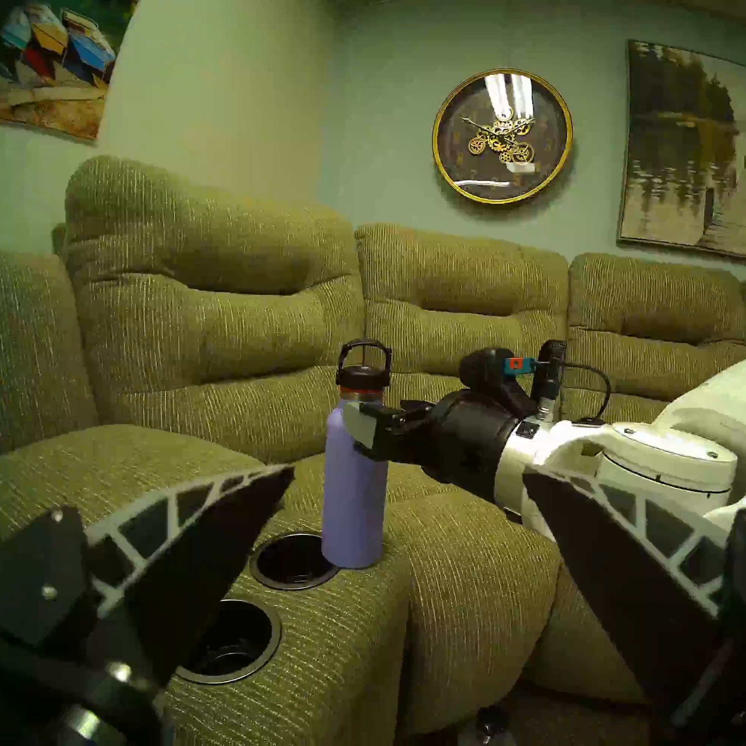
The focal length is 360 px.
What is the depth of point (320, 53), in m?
1.59
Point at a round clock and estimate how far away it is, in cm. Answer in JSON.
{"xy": [503, 125], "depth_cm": 145.7}
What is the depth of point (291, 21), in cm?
134.0
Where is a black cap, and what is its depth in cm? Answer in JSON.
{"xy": [352, 376], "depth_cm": 37.4}
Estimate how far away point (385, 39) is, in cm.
159.4
